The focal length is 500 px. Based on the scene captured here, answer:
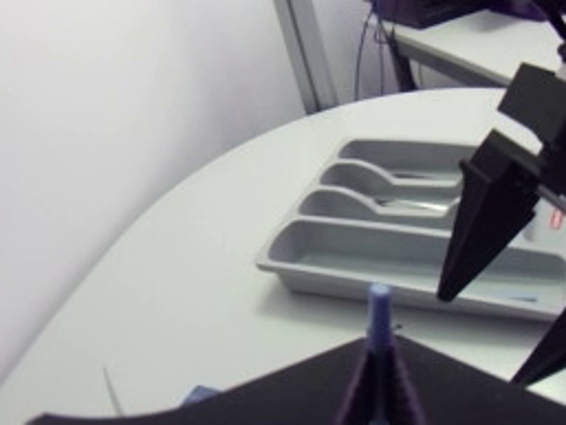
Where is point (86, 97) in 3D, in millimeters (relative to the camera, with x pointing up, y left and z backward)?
(195, 348, -812)

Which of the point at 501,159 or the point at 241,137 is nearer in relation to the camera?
the point at 501,159

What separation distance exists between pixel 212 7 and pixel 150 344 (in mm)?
773

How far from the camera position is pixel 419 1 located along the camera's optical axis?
1237 mm

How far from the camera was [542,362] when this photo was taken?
0.202 meters

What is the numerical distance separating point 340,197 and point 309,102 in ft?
1.453

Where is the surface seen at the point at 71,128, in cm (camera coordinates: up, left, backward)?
(13.9, 36.4, -79.1)

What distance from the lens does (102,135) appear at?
85.0 cm

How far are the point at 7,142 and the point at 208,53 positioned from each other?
0.524 metres

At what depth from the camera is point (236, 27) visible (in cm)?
115.1

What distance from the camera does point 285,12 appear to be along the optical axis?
925 millimetres

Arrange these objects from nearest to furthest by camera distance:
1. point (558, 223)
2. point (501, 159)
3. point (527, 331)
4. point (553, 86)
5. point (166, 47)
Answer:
point (553, 86)
point (501, 159)
point (527, 331)
point (558, 223)
point (166, 47)

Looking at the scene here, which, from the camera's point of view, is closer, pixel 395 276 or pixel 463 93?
pixel 395 276

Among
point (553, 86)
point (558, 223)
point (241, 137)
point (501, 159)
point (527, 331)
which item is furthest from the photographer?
point (241, 137)

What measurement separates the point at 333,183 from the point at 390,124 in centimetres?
23.9

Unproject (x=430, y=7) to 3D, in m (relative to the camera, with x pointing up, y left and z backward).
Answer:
(0.572, -0.390, -1.258)

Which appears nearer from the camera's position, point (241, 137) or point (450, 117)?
point (450, 117)

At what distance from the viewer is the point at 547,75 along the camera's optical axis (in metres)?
0.175

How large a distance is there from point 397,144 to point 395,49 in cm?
86.3

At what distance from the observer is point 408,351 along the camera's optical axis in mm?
88

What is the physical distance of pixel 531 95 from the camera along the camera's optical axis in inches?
7.12

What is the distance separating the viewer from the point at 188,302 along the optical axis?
0.658 metres

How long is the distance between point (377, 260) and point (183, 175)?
563mm
